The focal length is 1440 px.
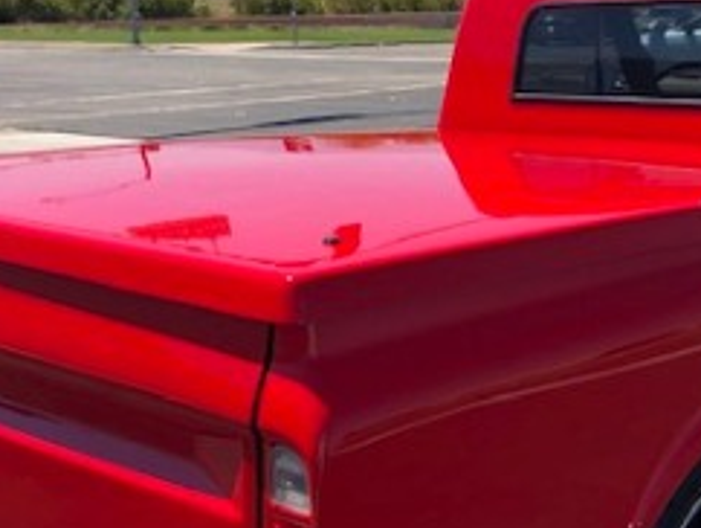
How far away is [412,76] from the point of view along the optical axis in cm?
3051

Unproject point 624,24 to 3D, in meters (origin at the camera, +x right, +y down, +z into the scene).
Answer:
(0.84, -0.73, 4.34)

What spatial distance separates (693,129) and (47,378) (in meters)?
2.25

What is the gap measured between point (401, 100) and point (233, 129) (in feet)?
17.1

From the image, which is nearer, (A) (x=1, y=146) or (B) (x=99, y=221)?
(B) (x=99, y=221)

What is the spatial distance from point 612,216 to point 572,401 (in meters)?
0.38

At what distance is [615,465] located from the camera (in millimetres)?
2441

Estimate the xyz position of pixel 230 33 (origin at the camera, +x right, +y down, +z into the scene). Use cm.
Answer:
(-500, -962, 6017)

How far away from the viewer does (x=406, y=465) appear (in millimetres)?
2150

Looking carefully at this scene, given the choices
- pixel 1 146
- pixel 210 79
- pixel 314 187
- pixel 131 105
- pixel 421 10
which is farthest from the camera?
pixel 421 10

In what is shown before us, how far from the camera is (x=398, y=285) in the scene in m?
2.18

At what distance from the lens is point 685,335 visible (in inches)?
100

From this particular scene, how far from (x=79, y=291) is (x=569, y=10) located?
97.8 inches

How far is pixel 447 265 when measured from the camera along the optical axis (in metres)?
2.24

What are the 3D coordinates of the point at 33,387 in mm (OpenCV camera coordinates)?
(-554, 214, 2593)

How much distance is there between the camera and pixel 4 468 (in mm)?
2641

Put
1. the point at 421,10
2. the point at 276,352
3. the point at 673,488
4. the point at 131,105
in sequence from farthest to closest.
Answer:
1. the point at 421,10
2. the point at 131,105
3. the point at 673,488
4. the point at 276,352

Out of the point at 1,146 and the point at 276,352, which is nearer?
the point at 276,352

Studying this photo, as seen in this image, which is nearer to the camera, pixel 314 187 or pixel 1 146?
pixel 314 187

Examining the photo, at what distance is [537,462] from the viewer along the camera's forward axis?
232 cm

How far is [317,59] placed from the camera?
38.9 meters

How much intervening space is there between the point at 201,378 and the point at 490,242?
19.8 inches

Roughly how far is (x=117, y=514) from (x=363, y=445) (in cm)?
52
